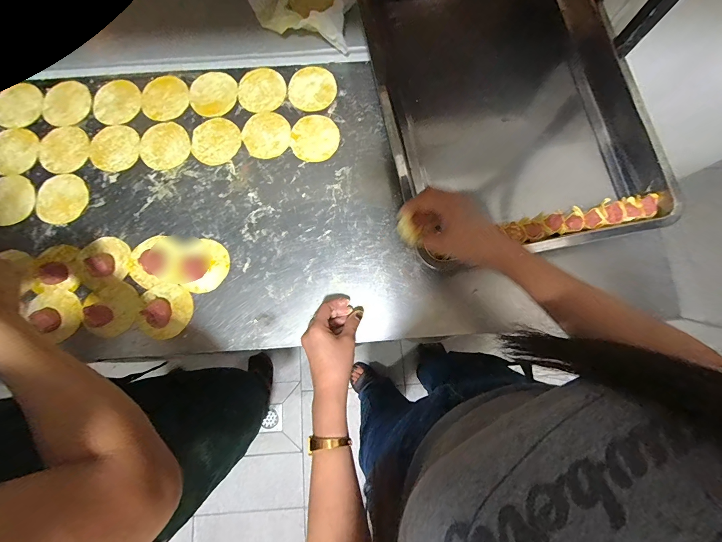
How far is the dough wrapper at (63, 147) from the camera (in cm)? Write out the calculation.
Edges: (39, 150), (89, 150)
Actual span ≈ 8.3 cm
Apparent span = 89 − 39 = 50 px
Focal length ≈ 330 px
Distance from the camera = focal length × actual span / apparent span = 330 × 8.3 / 50 = 54.8 cm
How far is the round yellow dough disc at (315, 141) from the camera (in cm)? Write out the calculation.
Edges: (291, 137), (340, 137)
Actual span ≈ 8.4 cm
Apparent span = 340 − 291 = 49 px
Distance from the camera = focal length × actual span / apparent span = 330 × 8.4 / 49 = 56.6 cm
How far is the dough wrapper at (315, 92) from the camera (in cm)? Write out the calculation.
Edges: (287, 89), (337, 89)
Actual span ≈ 8.7 cm
Apparent span = 337 − 287 = 50 px
Distance from the camera = focal length × actual span / apparent span = 330 × 8.7 / 50 = 57.4 cm
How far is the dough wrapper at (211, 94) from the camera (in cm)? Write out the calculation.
Edges: (189, 94), (237, 94)
Actual span ≈ 8.4 cm
Apparent span = 237 − 189 = 48 px
Distance from the camera = focal length × actual span / apparent span = 330 × 8.4 / 48 = 57.8 cm
